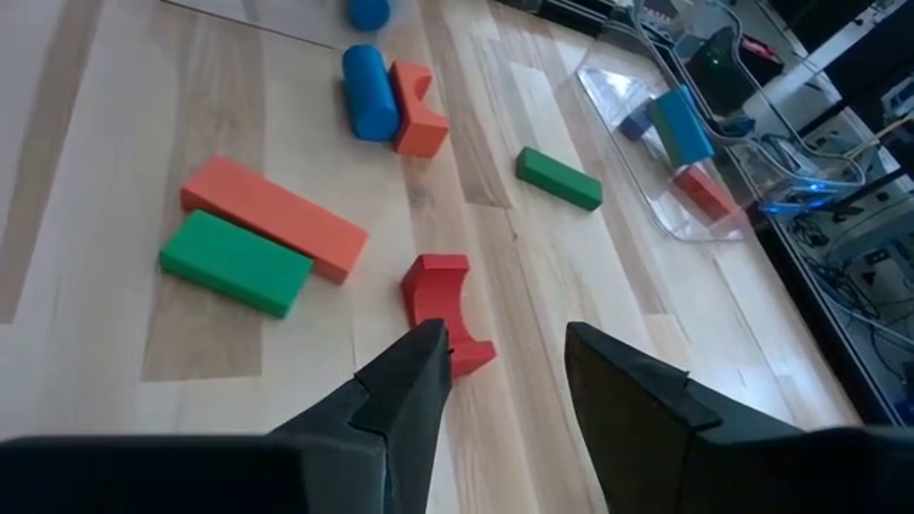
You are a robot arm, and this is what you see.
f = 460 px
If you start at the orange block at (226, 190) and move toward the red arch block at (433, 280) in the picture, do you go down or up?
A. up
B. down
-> B.
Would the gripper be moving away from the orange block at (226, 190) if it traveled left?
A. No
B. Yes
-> A.
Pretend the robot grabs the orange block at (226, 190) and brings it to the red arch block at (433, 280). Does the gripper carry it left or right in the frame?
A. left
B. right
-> B.
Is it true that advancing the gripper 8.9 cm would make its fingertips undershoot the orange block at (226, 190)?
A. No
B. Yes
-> B.
